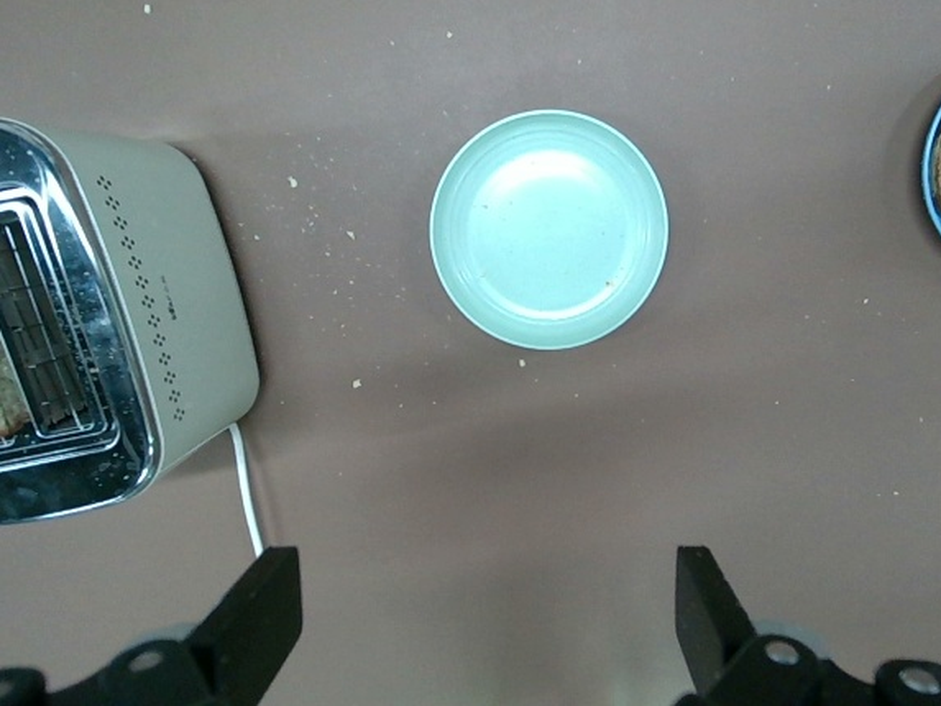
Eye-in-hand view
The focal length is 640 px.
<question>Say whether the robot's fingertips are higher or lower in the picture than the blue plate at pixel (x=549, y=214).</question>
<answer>lower</answer>
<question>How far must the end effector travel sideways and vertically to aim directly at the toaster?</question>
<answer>left 0.241 meters, up 0.018 meters</answer>
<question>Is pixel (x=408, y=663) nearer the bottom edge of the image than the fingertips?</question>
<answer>yes</answer>
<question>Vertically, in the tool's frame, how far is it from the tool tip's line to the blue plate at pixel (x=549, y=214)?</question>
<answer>up 0.117 meters</answer>
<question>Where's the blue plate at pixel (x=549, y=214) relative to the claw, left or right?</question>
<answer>right</answer>
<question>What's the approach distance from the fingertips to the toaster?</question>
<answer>0.231 meters</answer>
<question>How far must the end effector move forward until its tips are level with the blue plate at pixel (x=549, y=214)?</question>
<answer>0.393 meters</answer>
